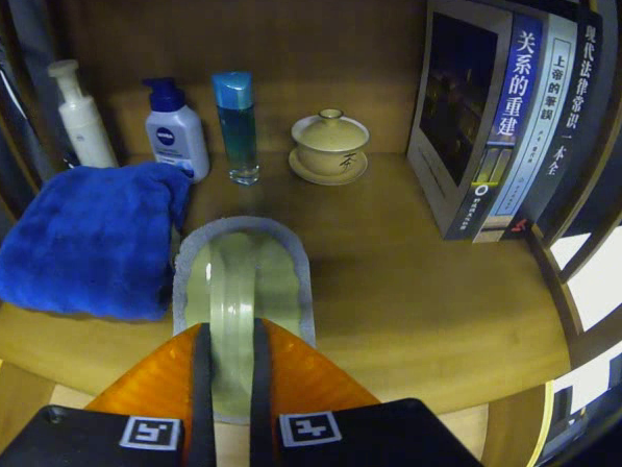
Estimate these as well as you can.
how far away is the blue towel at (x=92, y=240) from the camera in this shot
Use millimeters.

234mm.

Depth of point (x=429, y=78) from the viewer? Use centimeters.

33.2cm.

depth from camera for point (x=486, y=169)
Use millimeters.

263mm.

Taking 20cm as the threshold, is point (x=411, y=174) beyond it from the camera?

Yes.

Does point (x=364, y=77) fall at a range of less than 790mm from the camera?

Yes.

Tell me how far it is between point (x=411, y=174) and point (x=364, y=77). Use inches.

5.9in.

